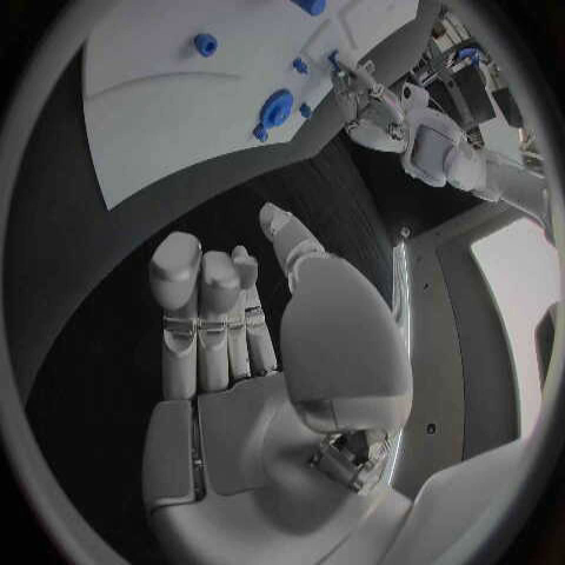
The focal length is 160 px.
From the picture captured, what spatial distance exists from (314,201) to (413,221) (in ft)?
6.217

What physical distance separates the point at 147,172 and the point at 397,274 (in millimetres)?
2379

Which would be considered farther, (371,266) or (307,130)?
(371,266)

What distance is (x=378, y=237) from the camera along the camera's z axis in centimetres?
191.4

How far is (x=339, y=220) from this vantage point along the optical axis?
139.9cm

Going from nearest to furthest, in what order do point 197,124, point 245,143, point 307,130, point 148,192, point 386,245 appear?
1. point 197,124
2. point 148,192
3. point 245,143
4. point 307,130
5. point 386,245

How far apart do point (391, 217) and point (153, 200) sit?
9.132ft

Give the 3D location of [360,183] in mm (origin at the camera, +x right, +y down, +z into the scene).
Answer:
(1162, -1111, 1881)

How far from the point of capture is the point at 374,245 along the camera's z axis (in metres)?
1.792

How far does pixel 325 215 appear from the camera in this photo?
1284 mm

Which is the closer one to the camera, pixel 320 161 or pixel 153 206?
pixel 153 206

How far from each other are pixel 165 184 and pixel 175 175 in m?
0.018

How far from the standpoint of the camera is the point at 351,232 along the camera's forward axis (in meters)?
1.491

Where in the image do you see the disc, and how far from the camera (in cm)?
(277, 108), 18.2 cm

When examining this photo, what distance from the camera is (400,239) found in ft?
6.840

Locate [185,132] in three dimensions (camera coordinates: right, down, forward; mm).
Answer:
(-101, -130, 125)

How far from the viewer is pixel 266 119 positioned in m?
0.193

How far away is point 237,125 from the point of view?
176 millimetres
